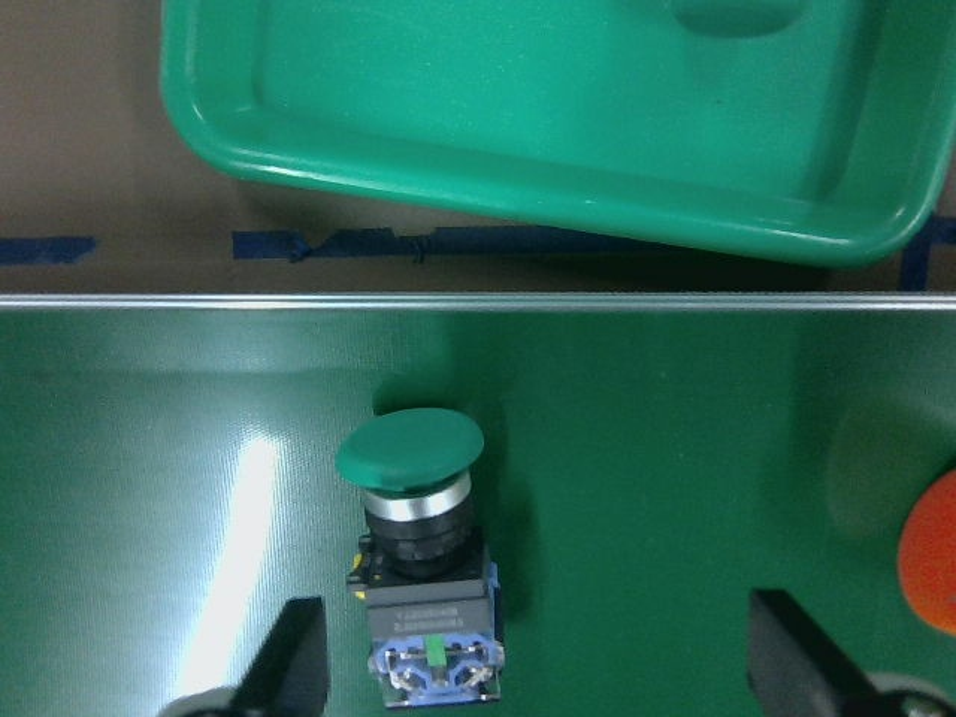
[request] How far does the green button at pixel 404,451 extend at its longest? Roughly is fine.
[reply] 0.04m
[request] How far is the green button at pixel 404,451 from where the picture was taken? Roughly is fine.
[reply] 0.18m
